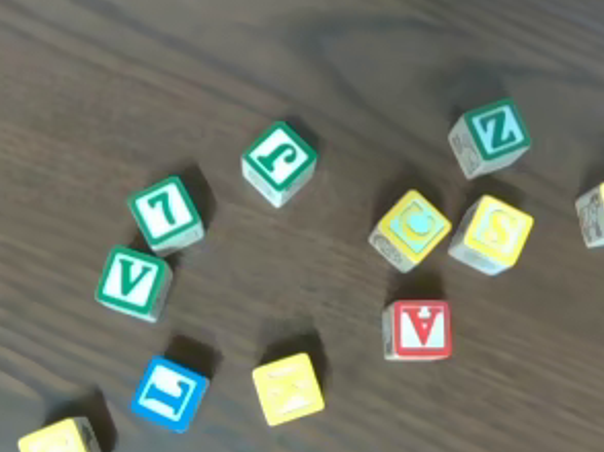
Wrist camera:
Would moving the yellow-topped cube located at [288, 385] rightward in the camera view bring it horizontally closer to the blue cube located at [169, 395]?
No.
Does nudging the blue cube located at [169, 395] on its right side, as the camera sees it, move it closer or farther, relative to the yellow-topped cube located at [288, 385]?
Farther.
